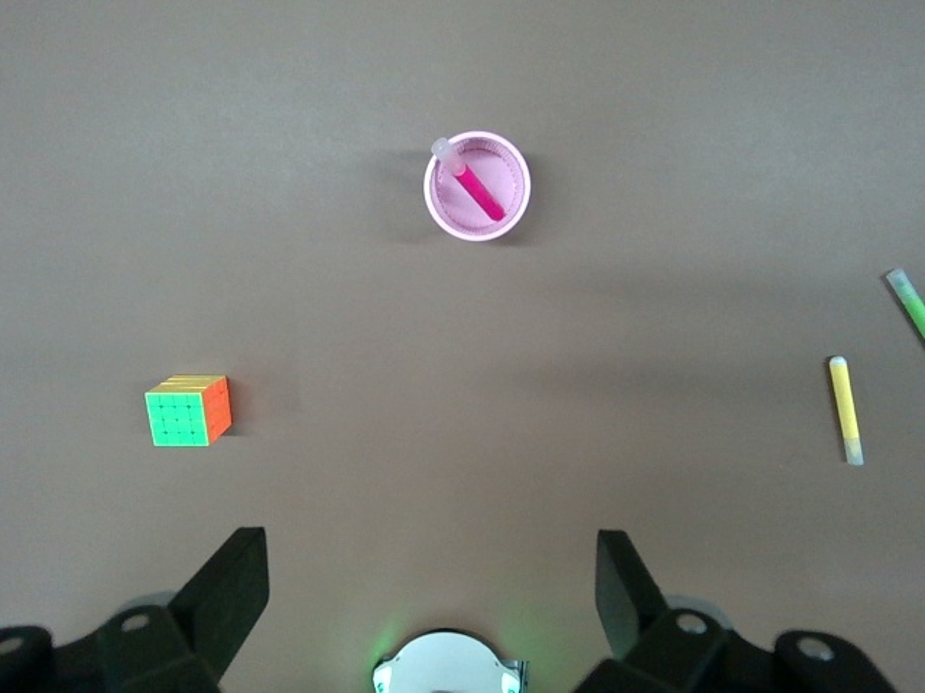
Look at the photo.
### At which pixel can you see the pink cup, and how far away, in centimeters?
x=441, y=215, 49.3cm

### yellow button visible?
no

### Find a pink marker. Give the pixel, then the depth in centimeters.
x=477, y=186, 50.4cm

